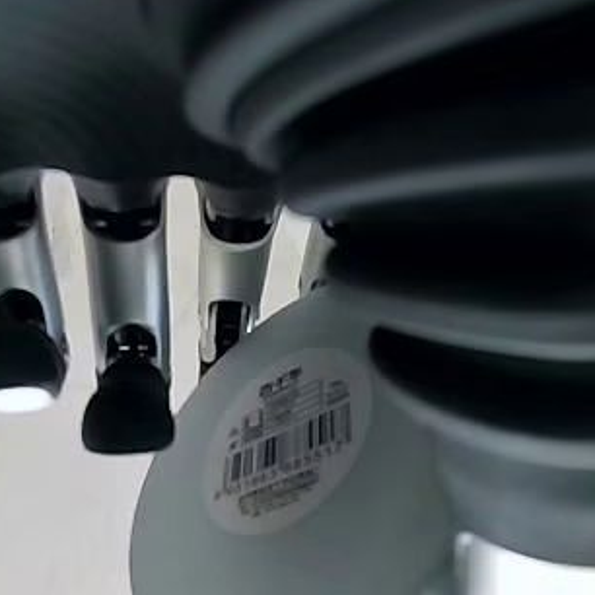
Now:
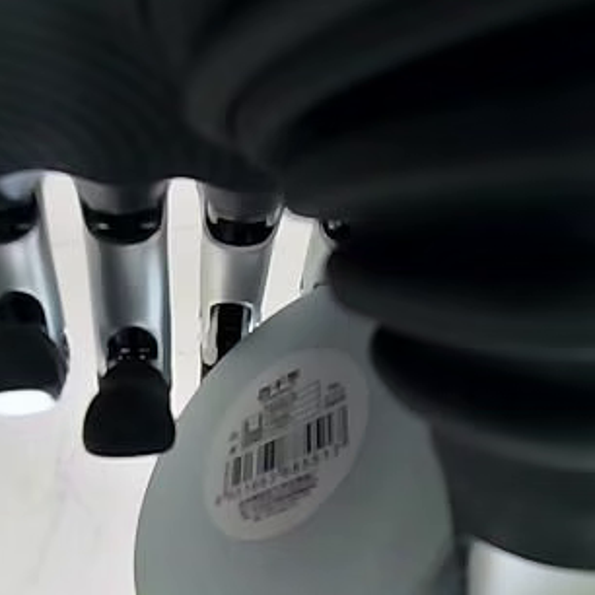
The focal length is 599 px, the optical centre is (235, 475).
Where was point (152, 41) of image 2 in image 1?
on the gripper
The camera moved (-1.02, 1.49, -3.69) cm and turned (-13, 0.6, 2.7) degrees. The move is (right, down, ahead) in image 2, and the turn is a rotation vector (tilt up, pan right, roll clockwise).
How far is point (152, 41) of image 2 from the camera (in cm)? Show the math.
In image 1: it moves with the camera, so can't triangulate
Depth ≈ 6.4 cm
